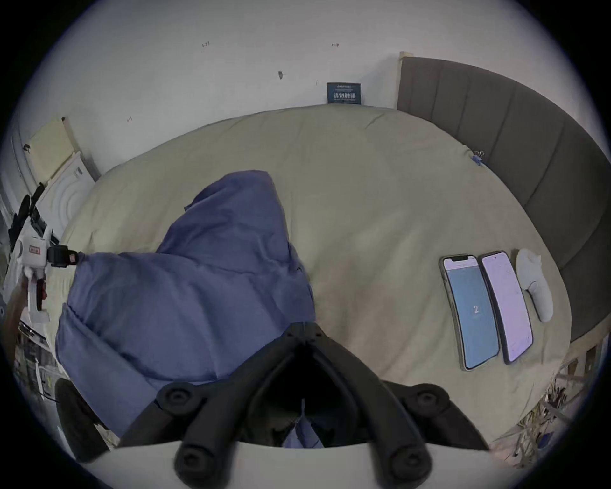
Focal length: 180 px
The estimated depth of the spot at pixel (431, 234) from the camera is 0.211 m.
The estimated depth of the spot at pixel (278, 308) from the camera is 0.172 m.
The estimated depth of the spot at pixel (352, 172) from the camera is 0.299 m.
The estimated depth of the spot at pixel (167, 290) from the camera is 0.174 m.
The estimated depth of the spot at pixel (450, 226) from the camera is 0.214 m.
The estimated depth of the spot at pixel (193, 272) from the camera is 0.192 m.
